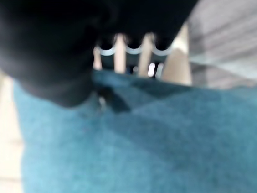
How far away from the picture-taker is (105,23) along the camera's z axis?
65 mm

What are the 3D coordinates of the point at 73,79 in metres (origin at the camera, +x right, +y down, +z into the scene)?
(-0.028, -0.009, 0.074)

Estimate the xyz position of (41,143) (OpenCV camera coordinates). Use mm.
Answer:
(-76, 41, 121)

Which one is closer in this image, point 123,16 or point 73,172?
point 123,16

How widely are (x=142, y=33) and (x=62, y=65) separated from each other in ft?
0.15

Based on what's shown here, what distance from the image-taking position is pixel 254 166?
11.4 centimetres

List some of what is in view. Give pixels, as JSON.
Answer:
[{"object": "blue cushion", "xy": [166, 150]}]

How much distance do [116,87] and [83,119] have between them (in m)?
0.04

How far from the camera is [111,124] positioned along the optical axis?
0.13 m

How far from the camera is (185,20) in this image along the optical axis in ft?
0.26

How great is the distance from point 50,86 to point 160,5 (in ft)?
0.22

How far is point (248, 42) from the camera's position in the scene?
0.53m

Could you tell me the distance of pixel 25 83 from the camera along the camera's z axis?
6.9 cm

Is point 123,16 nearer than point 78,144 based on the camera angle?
Yes

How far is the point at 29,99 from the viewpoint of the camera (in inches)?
4.55

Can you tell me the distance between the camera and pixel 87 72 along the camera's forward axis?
7.7 cm

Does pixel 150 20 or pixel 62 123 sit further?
pixel 62 123
